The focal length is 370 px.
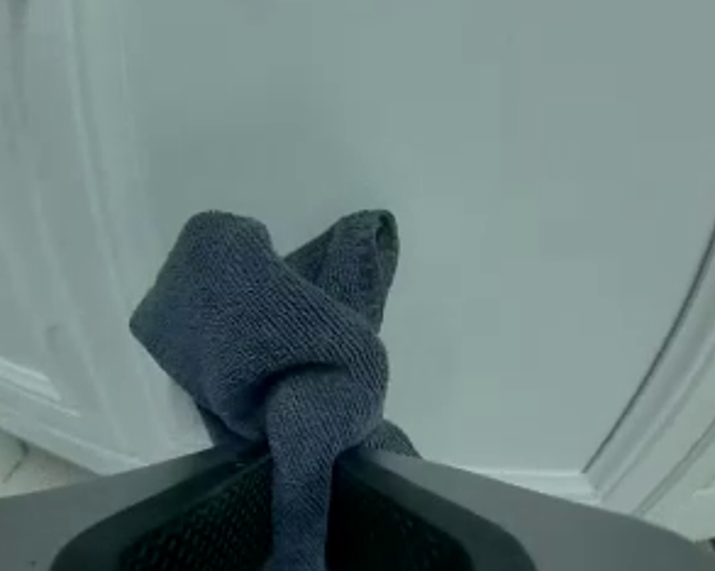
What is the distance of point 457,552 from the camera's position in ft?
0.19

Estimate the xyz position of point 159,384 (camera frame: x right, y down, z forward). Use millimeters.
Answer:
(-91, 48, 155)

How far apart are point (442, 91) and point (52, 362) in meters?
0.23

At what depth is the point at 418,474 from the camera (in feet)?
0.28

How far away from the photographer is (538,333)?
0.12m

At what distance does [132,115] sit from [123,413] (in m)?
0.16

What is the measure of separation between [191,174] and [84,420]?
18.8 cm

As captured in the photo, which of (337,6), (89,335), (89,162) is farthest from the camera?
(89,335)

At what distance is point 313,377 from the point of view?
3.65 inches

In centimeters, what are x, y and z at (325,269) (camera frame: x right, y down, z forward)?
(-0.9, -0.4, 10.0)

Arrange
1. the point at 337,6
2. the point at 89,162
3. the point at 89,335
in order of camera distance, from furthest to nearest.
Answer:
the point at 89,335 → the point at 89,162 → the point at 337,6

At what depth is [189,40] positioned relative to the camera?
0.08 meters

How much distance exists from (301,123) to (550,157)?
0.07 metres

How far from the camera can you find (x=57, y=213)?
0.371 ft

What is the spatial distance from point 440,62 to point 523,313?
0.260ft

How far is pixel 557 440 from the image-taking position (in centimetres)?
14.7

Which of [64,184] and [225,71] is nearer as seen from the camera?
[225,71]

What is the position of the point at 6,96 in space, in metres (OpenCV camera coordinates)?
(-0.130, -0.070, 0.090)

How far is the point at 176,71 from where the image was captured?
0.282 ft

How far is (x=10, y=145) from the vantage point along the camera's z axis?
100 millimetres

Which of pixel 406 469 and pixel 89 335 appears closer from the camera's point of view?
pixel 406 469

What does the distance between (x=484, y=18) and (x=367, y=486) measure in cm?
11.3

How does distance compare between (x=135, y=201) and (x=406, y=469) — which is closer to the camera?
(x=406, y=469)
